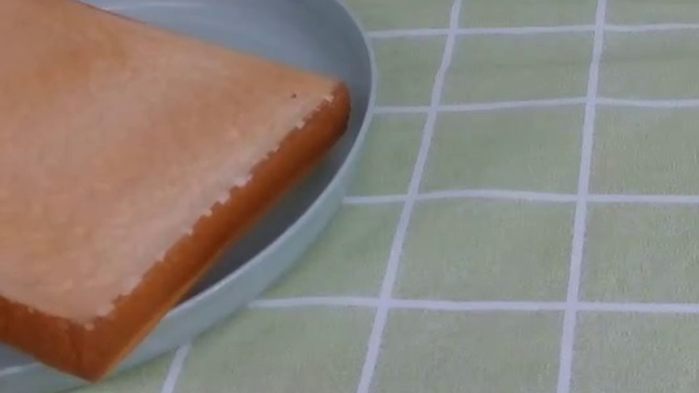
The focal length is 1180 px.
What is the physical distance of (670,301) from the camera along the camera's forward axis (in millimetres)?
282

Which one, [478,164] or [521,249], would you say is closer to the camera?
[521,249]

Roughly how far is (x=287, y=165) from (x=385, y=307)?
47 millimetres

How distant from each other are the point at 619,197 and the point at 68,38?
0.157 metres

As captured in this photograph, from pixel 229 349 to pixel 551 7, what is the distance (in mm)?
162

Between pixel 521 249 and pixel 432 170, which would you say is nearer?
pixel 521 249

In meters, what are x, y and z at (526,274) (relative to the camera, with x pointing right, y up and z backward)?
(0.045, -0.020, -0.299)

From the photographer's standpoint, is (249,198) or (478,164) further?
(478,164)

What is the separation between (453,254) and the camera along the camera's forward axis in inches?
12.24

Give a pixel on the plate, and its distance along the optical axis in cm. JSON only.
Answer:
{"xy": [253, 7], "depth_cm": 40.4}

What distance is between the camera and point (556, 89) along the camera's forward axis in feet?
1.160

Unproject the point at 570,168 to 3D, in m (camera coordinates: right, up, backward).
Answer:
(0.061, 0.008, -0.326)

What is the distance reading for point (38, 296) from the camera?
27.1 cm

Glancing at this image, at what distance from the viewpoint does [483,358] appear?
282 mm

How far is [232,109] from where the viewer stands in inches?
12.79

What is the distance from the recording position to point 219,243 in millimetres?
299

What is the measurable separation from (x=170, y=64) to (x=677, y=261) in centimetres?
14.7

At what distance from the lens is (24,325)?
0.272 m
